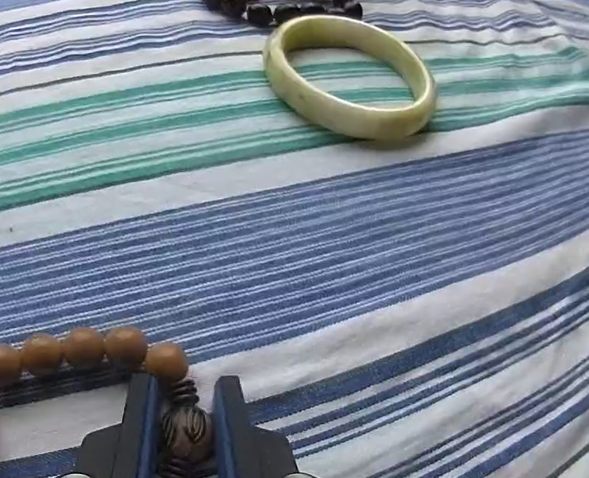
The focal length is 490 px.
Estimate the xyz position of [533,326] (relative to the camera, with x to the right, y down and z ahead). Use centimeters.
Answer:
(8.7, 2.9, 15.8)

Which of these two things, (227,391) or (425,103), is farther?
(425,103)

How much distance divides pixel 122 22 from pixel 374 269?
161 mm

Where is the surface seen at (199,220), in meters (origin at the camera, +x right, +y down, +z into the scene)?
(-0.030, -0.006, 0.151)

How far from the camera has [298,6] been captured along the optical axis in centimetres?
22.3

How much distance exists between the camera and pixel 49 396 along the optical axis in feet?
0.364

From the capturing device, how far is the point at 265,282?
0.473 ft

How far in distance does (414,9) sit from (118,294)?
0.239 metres

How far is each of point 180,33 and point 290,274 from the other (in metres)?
0.130

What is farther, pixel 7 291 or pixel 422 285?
pixel 422 285

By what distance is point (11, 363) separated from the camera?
0.350 feet

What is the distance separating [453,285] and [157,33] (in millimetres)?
164

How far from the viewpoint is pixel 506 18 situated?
0.292 meters

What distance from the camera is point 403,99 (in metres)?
0.211

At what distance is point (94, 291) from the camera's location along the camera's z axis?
0.130 metres

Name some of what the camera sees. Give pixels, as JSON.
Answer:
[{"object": "tan wooden-bead bracelet", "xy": [42, 354]}]

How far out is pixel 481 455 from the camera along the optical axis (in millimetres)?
128

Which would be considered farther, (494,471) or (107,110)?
(107,110)
